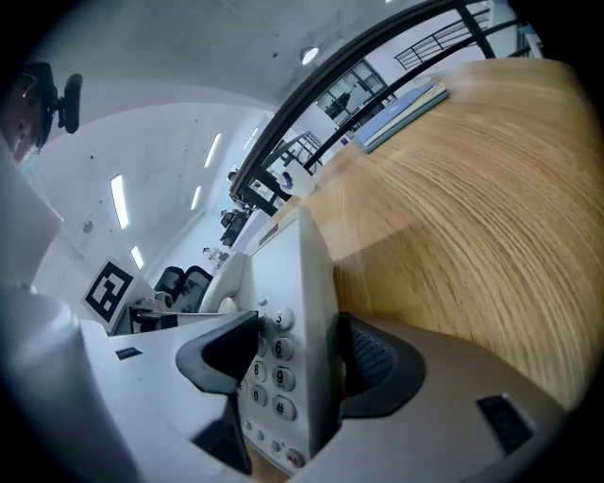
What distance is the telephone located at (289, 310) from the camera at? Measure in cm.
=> Roughly 8.2 cm.
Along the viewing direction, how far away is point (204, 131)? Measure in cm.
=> Roughly 280.9 cm.
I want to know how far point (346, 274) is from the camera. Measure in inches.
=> Roughly 5.4 in.
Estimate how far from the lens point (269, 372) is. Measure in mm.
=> Roughly 73 mm.
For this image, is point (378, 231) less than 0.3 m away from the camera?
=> Yep.
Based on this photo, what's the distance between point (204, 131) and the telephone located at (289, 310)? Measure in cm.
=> Roughly 481.0 cm.
